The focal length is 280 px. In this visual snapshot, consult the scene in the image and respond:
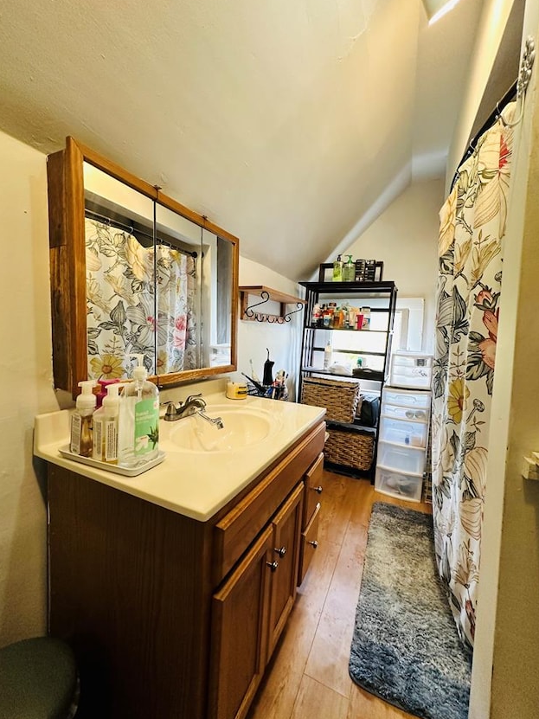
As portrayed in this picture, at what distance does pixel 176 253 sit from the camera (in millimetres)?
1166

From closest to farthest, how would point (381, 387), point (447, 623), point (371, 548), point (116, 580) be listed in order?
point (116, 580), point (447, 623), point (371, 548), point (381, 387)

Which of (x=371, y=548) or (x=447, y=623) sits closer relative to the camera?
(x=447, y=623)

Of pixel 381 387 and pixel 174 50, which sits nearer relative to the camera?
pixel 174 50

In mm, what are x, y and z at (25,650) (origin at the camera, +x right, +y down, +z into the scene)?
(-580, 689, 674)

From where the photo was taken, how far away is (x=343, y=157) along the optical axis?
5.19ft

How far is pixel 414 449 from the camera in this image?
2116 mm

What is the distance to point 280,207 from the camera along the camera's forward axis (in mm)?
1578

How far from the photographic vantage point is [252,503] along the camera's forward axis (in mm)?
719

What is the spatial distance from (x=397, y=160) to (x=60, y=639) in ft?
9.46

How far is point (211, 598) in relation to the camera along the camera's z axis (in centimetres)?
62

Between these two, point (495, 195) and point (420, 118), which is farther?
point (420, 118)

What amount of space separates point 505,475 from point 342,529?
4.54 ft

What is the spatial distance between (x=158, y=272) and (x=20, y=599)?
108cm

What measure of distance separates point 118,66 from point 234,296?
93cm

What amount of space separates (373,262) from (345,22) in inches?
62.3

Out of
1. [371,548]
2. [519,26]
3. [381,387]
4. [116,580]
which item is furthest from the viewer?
[381,387]

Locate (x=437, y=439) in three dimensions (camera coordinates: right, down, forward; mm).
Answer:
(929, 444, 1588)

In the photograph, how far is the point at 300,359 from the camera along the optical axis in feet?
8.68

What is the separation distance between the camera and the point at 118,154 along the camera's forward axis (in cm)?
87

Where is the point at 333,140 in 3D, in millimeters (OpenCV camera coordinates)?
(321, -1104, 1415)

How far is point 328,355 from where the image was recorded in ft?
8.54

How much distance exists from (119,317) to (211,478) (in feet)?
2.03
